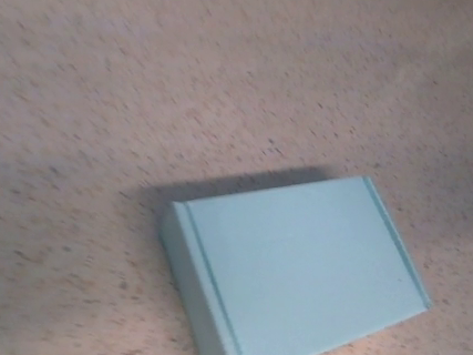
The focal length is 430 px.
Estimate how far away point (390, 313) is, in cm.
26.7
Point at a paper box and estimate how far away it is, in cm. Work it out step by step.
Location: (294, 273)
Endpoints: (269, 189), (322, 352)
Size in pixels = √((322 - 269)² + (352 - 189)²) = 171 px
True size ≈ 10.1 cm
Distance = focal length · true size / size in pixels = 430 · 10.1 / 171 = 25.4 cm
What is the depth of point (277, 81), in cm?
38.5
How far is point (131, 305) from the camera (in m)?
0.251
